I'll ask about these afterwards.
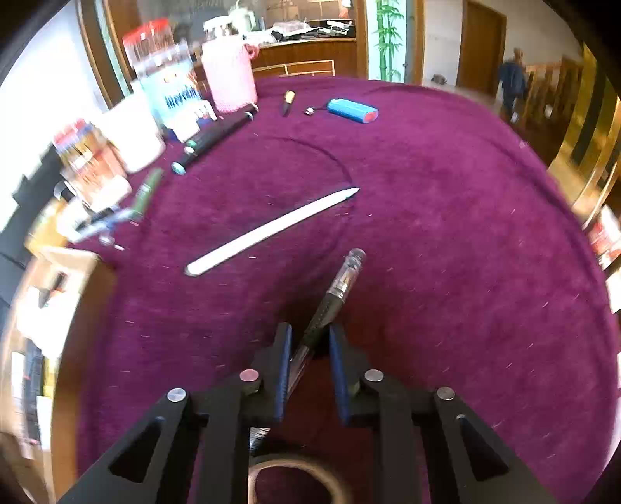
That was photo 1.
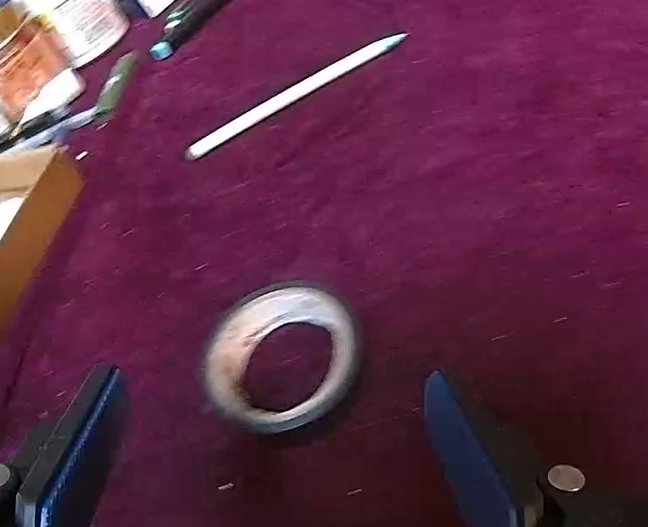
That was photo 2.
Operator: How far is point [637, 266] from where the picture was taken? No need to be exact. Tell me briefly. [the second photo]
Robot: The depth is 168 mm.
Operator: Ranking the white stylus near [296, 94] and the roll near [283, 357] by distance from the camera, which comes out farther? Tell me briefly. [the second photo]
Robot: The white stylus is the farther one.
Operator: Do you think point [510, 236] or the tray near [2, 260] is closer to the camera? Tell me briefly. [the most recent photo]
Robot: I'd say point [510, 236].
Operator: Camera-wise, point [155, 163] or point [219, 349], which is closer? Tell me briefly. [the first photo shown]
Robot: Point [219, 349] sits closer.
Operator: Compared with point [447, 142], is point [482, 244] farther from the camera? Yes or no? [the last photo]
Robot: no
